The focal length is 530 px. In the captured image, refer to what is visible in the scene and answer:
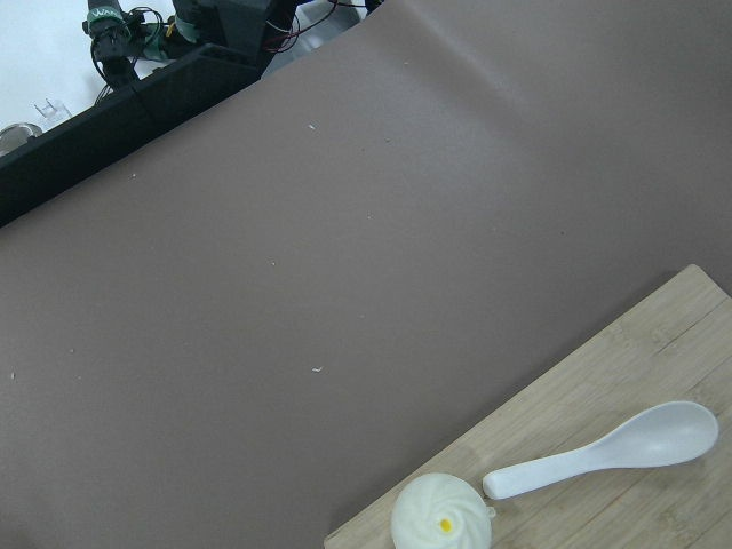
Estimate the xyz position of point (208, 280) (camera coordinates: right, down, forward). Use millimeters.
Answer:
(-126, 2, 424)

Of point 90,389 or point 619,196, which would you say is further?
point 619,196

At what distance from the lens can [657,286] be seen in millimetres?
402

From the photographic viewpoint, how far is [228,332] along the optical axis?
0.406 m

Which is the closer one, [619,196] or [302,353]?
[302,353]

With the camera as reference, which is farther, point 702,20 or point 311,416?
point 702,20

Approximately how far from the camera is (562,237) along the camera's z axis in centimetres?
42.2

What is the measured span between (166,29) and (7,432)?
1.538 feet

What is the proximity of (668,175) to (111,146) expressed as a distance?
0.472m

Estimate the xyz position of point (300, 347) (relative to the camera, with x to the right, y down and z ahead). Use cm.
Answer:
(-5.0, 5.2, 39.9)

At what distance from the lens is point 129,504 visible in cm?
36.2

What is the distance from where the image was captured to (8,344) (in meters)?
0.411

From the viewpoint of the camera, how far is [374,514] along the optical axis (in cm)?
33.8

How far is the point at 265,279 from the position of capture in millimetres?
421

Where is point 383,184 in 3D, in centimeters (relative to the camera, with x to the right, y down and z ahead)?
(1.4, -7.8, 44.9)

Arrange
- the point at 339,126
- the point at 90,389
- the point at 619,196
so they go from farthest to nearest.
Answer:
the point at 339,126, the point at 619,196, the point at 90,389

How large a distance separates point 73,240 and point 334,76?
0.271m

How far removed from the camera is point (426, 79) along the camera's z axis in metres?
0.489

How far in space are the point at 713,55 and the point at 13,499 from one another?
0.676 metres

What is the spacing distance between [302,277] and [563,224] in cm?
21.2

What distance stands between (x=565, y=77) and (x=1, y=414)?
21.22 inches

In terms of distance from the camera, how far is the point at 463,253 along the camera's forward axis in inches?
16.58

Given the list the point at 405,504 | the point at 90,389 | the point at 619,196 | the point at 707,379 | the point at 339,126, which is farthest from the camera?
the point at 339,126
